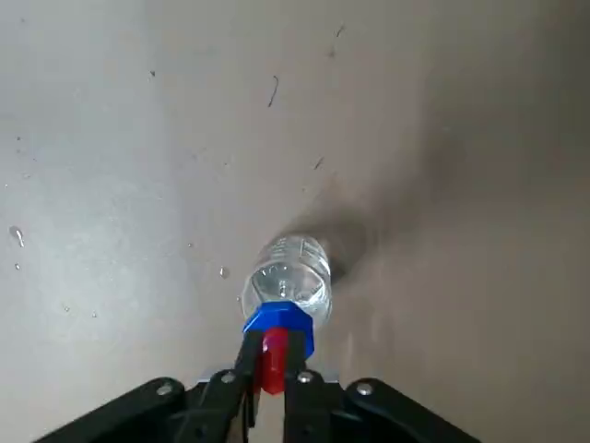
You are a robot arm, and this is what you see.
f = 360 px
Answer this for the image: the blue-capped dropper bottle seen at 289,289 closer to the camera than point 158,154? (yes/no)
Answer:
Yes.
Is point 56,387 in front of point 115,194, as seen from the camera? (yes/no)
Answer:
No.
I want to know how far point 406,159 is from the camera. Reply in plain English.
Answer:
The depth is 255 mm.
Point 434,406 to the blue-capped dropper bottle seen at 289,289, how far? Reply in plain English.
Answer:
It's about 193 mm.
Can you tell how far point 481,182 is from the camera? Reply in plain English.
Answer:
About 257 mm.
